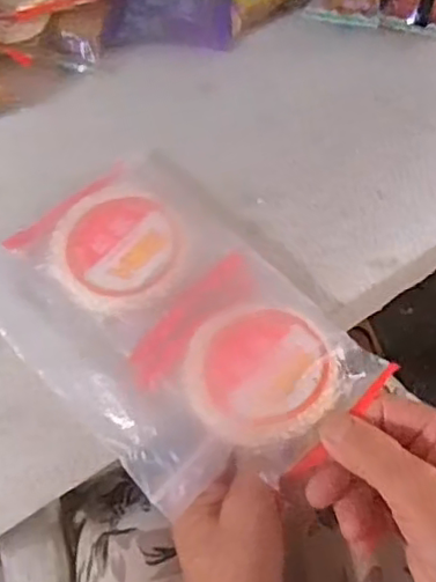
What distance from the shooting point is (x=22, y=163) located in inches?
18.48

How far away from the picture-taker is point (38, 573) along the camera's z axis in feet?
1.378

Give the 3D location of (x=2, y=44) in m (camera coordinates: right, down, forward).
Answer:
(-0.140, -0.160, 0.465)

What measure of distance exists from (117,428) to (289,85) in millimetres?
260

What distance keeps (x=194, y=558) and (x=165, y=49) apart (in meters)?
0.326

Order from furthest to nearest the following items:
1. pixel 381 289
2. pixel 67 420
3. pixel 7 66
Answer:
pixel 7 66
pixel 381 289
pixel 67 420

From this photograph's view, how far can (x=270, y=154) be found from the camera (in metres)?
0.455

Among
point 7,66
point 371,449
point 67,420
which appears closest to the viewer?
point 371,449

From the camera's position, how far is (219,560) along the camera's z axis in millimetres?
341

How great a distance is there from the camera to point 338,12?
0.482 meters

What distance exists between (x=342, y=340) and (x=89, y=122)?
231 mm

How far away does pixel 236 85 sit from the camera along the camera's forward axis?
485 millimetres

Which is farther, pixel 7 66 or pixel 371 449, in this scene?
pixel 7 66

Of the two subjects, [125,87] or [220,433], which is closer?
[220,433]

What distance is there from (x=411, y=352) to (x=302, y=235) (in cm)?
53.7

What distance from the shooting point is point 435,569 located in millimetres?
310

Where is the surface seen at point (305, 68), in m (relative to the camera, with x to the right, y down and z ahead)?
(0.059, -0.149, 0.484)

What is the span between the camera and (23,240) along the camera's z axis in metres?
0.422

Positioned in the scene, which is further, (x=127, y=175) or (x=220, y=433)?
(x=127, y=175)

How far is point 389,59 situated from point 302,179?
11.0cm

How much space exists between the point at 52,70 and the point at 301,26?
0.171 meters

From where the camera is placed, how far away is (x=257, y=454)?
34.7cm

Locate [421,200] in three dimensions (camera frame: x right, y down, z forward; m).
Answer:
(0.122, -0.054, 0.432)
